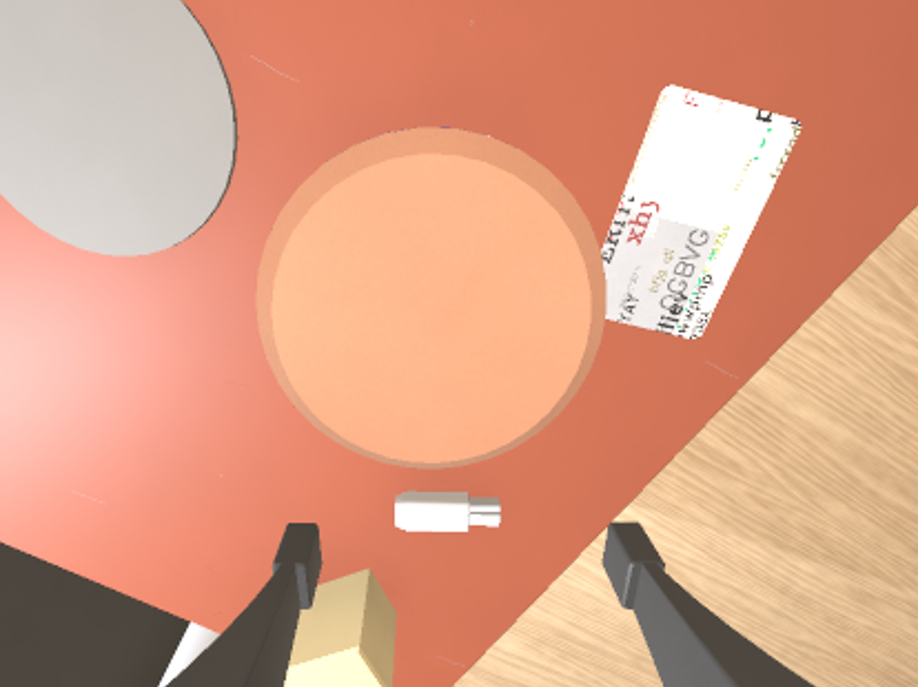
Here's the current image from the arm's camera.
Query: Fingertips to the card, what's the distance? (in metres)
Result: Roughly 0.161 metres.
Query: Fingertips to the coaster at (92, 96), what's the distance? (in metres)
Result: Roughly 0.199 metres.
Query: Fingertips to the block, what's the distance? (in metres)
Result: Roughly 0.141 metres.
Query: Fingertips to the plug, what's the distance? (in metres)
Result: Roughly 0.119 metres.
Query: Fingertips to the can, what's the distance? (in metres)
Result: Roughly 0.065 metres.
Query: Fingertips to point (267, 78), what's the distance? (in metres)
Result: Roughly 0.172 metres.
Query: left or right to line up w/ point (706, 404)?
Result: Right, that's it.
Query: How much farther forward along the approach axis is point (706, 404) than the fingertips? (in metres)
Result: 0.112 metres along the approach axis.
